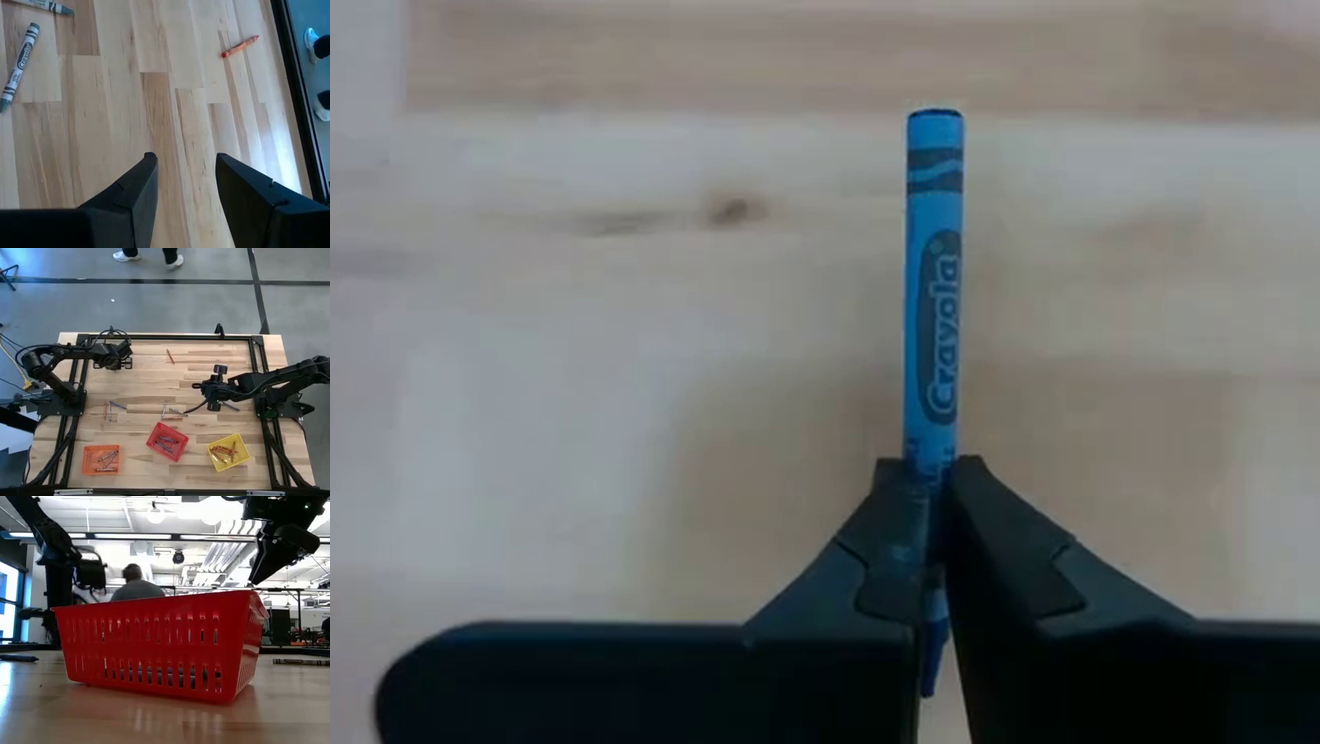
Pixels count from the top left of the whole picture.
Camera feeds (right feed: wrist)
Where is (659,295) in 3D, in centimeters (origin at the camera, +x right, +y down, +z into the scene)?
(-3.0, -1.4, 12.4)

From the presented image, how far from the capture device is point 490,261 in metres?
0.128

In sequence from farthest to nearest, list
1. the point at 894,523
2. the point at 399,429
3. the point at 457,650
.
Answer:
1. the point at 399,429
2. the point at 894,523
3. the point at 457,650

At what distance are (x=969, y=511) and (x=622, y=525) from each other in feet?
0.233

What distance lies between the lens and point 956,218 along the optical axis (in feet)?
0.306

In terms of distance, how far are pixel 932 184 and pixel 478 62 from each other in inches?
3.62

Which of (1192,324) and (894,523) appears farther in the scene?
(1192,324)

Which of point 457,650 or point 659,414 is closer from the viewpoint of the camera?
point 457,650

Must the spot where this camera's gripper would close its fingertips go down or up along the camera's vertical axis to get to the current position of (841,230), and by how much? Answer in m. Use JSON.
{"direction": "up", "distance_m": 0.045}

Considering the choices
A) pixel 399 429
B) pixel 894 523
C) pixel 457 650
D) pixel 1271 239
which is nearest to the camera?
pixel 457 650

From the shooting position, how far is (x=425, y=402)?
0.130 m

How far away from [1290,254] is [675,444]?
11.4 centimetres

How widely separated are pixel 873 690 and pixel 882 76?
109 millimetres

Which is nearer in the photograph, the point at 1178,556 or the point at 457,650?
the point at 457,650

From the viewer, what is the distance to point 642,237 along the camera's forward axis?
0.124m

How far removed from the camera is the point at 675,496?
124 mm

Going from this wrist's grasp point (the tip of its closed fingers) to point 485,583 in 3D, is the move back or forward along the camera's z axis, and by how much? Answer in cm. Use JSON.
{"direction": "forward", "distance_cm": 2.0}

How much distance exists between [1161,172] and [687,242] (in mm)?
85

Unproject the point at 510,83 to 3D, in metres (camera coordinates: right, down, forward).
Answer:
(-0.058, -0.053, 0.127)

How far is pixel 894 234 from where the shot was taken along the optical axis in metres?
0.118

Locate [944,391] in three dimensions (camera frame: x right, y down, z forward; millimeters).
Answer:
(17, 3, 95)

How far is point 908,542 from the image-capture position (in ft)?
0.242

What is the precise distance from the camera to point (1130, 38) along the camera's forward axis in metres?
0.113

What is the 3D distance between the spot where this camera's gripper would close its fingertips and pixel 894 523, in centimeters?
3.1

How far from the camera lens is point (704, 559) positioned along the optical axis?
0.124 meters

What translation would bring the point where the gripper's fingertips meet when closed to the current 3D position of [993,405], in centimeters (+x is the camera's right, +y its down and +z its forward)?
(1.2, -1.4, 0.8)

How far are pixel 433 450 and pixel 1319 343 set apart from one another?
0.161 meters
